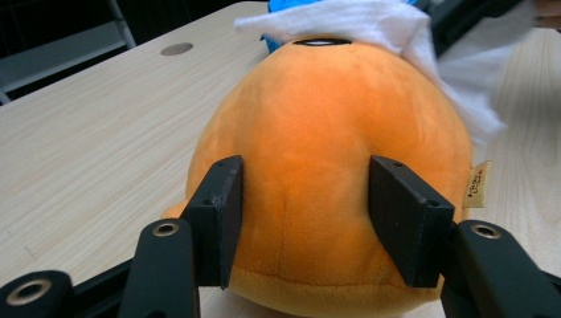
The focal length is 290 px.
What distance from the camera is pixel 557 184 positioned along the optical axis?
17.7 cm

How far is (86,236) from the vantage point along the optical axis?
18.8 cm

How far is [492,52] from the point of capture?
0.455ft

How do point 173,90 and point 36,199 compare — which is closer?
point 36,199

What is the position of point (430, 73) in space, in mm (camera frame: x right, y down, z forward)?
(69, -39, 131)

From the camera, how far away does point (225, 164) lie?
8.9cm

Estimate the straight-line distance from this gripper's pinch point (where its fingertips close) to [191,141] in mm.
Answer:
168

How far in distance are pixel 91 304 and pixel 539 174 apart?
0.243 meters

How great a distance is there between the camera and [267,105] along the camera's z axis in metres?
0.095

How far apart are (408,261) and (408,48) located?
0.100 m

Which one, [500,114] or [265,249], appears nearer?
[265,249]

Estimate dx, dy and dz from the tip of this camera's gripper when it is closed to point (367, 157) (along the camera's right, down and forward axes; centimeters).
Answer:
(1.8, -0.8, -2.3)

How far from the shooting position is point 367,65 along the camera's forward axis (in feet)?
0.321

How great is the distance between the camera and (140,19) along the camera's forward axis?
5.905 ft

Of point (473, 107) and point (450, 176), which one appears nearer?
point (450, 176)

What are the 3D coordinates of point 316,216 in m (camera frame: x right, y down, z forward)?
(0.011, 0.017, 0.085)

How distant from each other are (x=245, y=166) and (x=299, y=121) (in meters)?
0.023

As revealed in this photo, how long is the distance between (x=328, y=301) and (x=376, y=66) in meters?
0.077

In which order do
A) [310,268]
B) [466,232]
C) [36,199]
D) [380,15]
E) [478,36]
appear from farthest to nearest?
[36,199], [478,36], [380,15], [310,268], [466,232]

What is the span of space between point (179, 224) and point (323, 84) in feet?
0.201

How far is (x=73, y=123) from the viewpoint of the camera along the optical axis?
0.991 feet

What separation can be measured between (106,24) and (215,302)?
2.085 meters

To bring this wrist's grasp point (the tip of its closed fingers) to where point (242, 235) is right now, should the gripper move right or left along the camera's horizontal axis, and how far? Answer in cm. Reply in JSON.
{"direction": "left", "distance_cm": 2.1}

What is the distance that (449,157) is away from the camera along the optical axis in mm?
94

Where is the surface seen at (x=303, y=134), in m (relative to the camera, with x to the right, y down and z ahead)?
(0.007, -0.008, 0.088)

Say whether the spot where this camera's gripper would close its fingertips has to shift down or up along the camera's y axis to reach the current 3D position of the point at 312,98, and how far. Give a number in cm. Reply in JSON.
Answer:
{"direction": "up", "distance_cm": 2.7}

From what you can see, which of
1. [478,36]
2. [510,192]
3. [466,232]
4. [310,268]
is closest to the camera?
[466,232]
